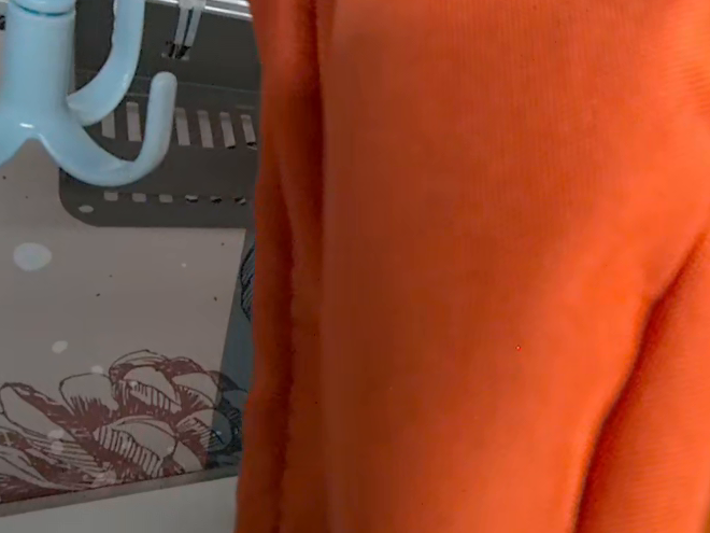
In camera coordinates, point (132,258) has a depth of 65 centimeters.
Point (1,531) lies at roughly 68 centimeters from the camera.
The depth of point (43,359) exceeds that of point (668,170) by 61 centimeters.
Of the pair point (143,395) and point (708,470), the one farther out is point (143,395).
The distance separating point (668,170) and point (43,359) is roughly 67 centimeters.
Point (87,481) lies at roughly 75 centimeters from the camera.
